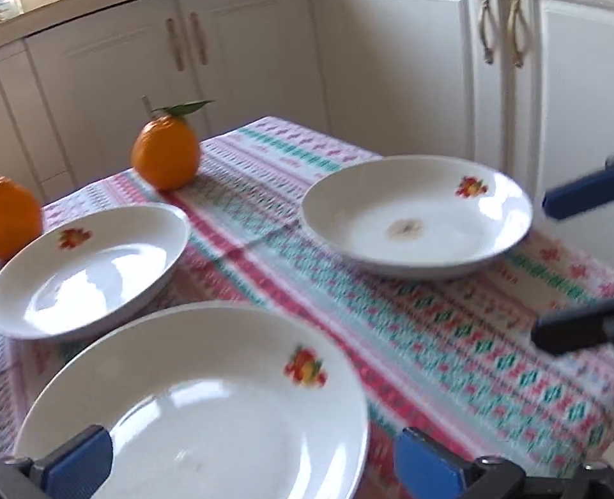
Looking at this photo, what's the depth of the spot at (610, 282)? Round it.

30 centimeters from the camera.

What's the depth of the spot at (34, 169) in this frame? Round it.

Around 102 centimeters.

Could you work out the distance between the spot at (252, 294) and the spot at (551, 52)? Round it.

roughly 73 centimeters

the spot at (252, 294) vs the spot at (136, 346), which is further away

The spot at (252, 294) is deeper.

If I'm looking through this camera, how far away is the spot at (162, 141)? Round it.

Its depth is about 49 centimeters.

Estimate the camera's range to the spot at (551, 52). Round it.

It's about 73 centimeters away.

